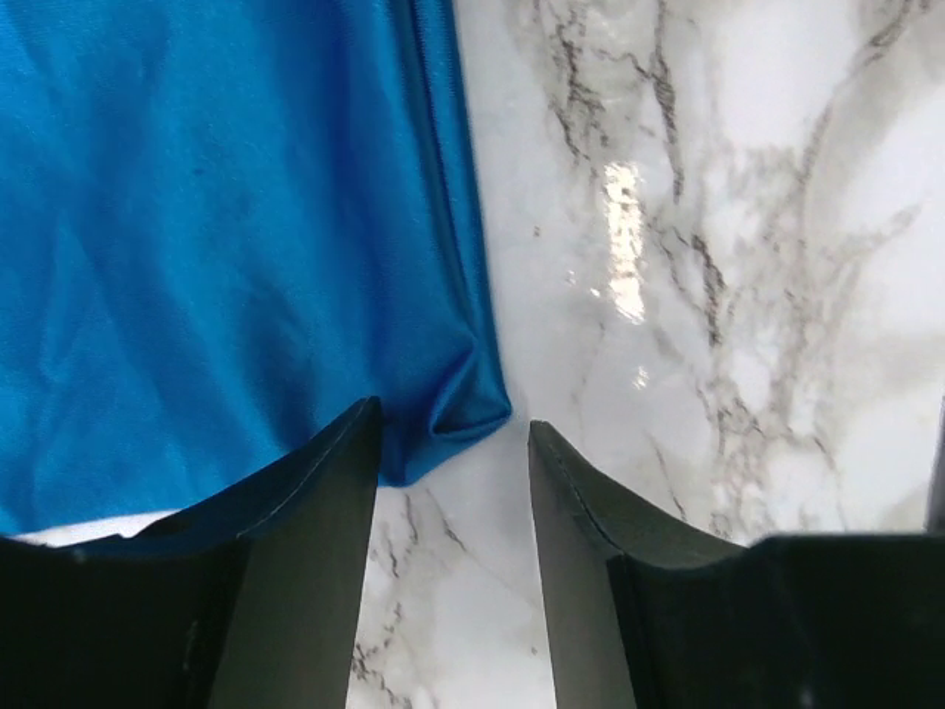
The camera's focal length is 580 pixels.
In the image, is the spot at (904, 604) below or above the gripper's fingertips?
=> below
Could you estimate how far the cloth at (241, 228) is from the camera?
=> 14.0 cm
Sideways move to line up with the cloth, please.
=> left: 5.1 cm
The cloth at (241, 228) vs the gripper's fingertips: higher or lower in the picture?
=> higher
